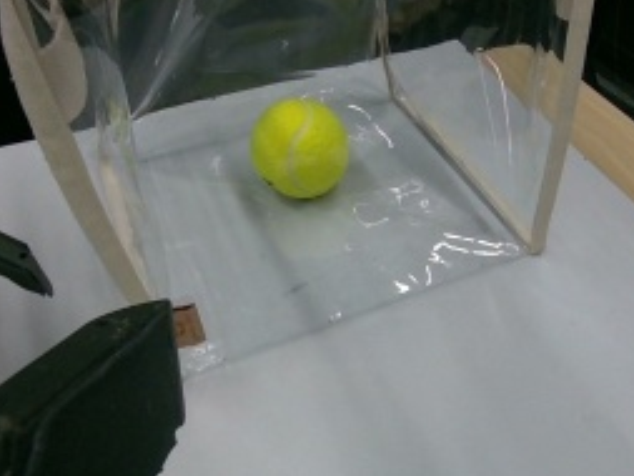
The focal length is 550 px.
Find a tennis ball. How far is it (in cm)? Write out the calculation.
Position in the image: (299, 151)
Endpoints: (251, 147), (347, 147)
Apparent size = 347 - 251 = 96 px
Real size: about 6.2 cm
Depth = focal length * real size / apparent size = 550 * 6.2 / 96 = 35.5 cm
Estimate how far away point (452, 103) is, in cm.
45.1
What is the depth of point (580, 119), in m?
0.497
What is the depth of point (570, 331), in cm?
32.8
